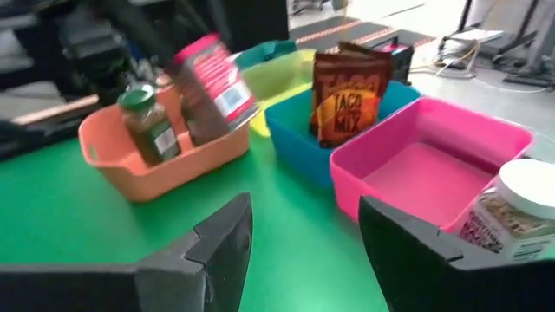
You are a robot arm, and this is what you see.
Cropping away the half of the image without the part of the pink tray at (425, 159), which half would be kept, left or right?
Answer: right
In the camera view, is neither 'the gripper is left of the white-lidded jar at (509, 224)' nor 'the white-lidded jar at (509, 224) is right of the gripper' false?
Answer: yes
